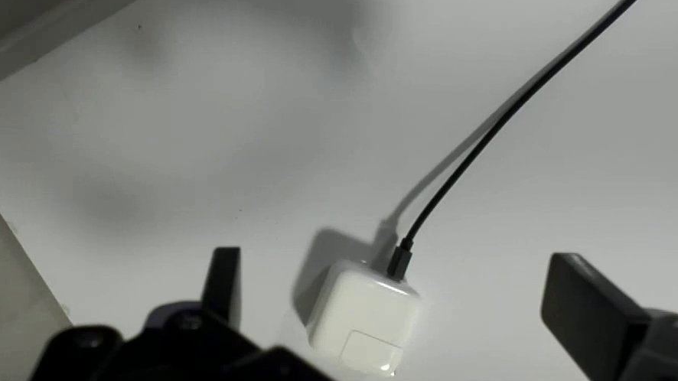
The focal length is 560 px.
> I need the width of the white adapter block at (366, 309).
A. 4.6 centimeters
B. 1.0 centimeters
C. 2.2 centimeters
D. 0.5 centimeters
A
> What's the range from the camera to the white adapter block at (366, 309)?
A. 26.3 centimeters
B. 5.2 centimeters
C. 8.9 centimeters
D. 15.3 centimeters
A
